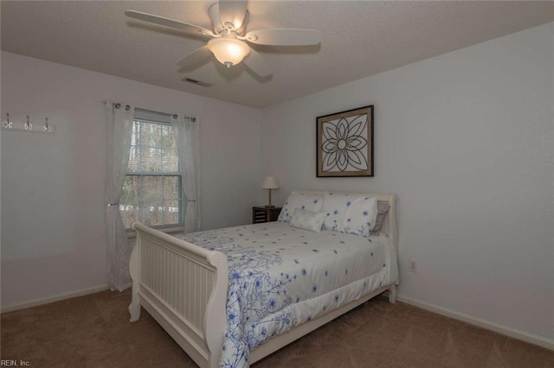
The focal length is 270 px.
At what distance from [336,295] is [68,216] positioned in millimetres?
2814

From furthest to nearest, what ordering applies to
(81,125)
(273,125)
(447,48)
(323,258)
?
1. (273,125)
2. (81,125)
3. (447,48)
4. (323,258)

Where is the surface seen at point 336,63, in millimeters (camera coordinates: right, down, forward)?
(600, -1222, 2746)

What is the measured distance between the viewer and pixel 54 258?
279cm

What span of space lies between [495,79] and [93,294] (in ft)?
14.5

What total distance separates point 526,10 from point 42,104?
419 cm

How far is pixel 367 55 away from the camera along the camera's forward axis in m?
2.58

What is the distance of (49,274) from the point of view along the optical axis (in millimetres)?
2762

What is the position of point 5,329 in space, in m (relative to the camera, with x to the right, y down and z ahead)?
(-2.23, 1.20, 2.23)

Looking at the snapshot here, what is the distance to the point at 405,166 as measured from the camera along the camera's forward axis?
2834mm

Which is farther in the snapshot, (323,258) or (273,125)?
(273,125)

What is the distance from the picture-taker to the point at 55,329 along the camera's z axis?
2.24m

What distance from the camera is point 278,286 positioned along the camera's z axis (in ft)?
5.65

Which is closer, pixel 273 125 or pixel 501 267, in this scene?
pixel 501 267

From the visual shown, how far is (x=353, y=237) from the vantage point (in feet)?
8.50

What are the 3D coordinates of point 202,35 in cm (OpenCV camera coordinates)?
(-59, -118, 215)

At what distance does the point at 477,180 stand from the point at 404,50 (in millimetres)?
1328

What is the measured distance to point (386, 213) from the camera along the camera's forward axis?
9.30 ft

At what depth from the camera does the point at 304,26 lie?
209 cm

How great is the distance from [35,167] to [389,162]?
11.9 ft

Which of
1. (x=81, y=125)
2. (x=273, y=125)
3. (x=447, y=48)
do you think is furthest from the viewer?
(x=273, y=125)

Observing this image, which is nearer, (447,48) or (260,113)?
(447,48)

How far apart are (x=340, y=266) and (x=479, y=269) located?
4.21 ft
